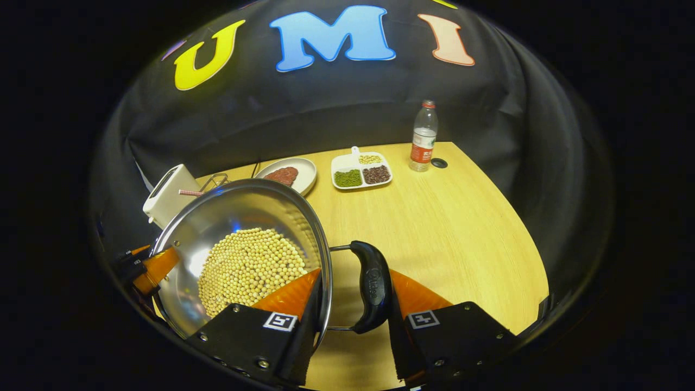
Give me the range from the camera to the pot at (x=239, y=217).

From the lens, the pot at (x=239, y=217) is about 215 mm away.

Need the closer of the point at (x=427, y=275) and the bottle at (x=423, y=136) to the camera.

For the point at (x=427, y=275) versus the bottle at (x=423, y=136), closer to the camera is the point at (x=427, y=275).

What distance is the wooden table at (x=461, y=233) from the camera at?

The range from the camera to the wooden table at (x=461, y=233) is 307 mm.

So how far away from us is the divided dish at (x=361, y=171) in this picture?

The divided dish at (x=361, y=171) has a depth from the camera of 474 mm.

